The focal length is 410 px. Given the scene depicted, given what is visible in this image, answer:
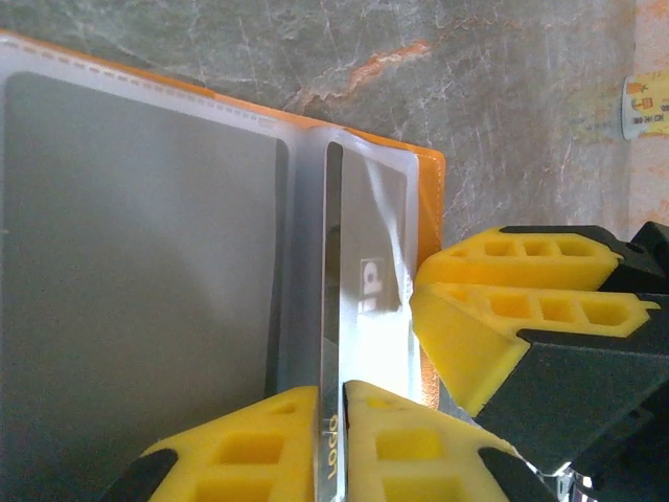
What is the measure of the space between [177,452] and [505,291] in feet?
0.325

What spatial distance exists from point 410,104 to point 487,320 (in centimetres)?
8.5

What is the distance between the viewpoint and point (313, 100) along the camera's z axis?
0.117 m

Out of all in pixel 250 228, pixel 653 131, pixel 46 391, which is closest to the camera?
pixel 46 391

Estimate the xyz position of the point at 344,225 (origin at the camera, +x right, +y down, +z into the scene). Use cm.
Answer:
(0.4, -0.7, 10.7)

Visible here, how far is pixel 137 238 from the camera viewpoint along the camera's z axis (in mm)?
80

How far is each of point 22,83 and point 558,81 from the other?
32.1cm

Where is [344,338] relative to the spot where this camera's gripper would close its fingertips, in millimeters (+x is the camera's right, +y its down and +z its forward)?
(3, -12, 16)

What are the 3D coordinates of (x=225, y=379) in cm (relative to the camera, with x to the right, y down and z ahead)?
(-2.4, 2.9, 9.4)

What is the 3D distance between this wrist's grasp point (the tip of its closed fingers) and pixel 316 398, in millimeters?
12

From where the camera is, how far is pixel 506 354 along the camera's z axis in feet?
0.354

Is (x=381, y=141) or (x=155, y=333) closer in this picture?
(x=155, y=333)

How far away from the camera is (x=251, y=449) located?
0.072 m

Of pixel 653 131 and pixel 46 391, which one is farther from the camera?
pixel 653 131

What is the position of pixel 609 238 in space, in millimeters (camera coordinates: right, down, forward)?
(99, -5, 143)

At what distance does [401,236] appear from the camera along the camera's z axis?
13.5cm

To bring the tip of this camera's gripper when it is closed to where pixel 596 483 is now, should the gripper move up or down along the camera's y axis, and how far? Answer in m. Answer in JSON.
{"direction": "down", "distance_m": 0.040}

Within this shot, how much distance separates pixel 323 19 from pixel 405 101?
0.045 metres

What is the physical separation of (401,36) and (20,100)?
12.3 centimetres

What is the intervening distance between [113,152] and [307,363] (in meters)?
0.063

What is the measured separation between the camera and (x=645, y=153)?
21.86 inches

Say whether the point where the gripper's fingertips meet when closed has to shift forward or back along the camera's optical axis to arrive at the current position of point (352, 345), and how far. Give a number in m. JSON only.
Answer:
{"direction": "forward", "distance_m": 0.019}

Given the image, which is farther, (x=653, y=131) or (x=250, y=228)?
(x=653, y=131)

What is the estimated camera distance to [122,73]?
7.8cm

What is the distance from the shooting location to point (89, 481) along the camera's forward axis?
7.6 cm

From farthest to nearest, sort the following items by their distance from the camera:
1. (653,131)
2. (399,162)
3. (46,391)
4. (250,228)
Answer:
(653,131)
(399,162)
(250,228)
(46,391)

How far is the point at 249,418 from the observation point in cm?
7.4
